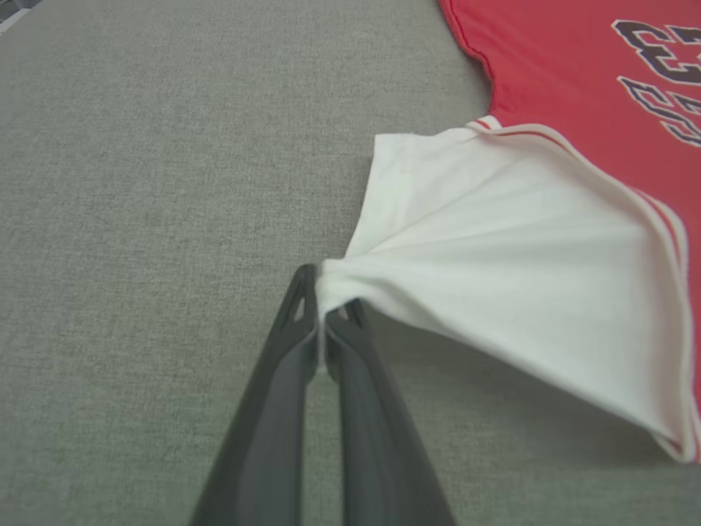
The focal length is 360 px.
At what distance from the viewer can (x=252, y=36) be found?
0.743 ft

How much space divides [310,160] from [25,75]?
210mm

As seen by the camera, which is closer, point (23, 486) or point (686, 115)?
point (23, 486)

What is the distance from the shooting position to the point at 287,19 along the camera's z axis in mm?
240

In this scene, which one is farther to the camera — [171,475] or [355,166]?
[355,166]

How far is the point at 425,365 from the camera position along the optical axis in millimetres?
143

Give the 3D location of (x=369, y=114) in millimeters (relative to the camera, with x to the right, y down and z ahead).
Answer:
(10, -82, 195)

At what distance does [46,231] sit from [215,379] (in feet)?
0.356

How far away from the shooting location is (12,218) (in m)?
0.148

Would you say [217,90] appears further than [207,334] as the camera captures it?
Yes

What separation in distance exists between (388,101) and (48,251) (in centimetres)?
18.9

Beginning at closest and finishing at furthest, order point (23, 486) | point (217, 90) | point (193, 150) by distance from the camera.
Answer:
point (23, 486), point (193, 150), point (217, 90)

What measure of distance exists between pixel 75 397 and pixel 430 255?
0.477ft

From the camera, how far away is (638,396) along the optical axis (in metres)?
0.137

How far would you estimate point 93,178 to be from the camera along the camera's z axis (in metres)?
0.161

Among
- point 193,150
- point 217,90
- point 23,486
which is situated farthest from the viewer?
point 217,90

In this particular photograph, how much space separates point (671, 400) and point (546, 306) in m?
0.054

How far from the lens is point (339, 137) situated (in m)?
0.185

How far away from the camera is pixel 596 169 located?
17.0 centimetres

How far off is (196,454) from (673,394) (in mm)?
174

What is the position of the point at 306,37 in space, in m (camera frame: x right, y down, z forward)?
(-0.029, -0.150, 0.228)

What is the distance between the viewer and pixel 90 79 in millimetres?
199

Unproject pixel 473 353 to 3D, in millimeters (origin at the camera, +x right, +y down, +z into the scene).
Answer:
(47, 35, 145)
